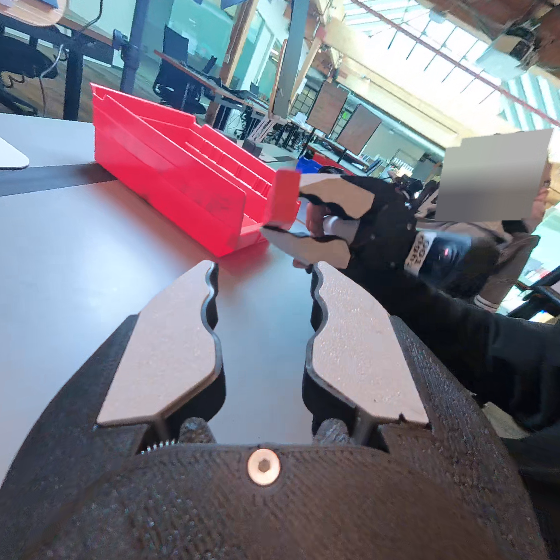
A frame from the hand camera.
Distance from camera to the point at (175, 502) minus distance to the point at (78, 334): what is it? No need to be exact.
approx. -15 cm
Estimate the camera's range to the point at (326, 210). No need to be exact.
approx. 28 cm
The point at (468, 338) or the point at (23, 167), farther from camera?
the point at (468, 338)
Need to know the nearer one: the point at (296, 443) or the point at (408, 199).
the point at (296, 443)
